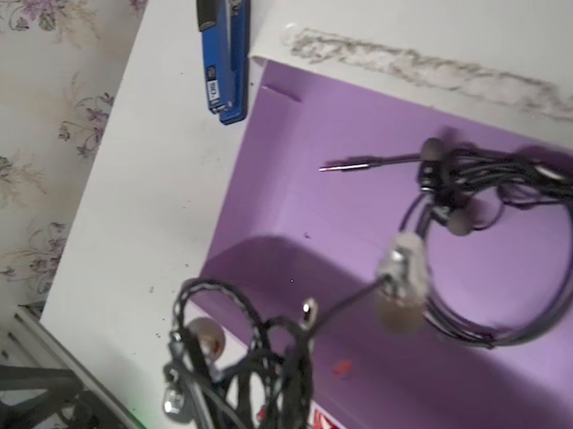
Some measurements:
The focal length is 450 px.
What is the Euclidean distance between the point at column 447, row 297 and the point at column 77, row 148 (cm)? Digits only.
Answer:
62.9
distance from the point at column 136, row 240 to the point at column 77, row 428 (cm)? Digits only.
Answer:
21.6
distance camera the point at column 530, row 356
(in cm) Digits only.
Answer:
20.1
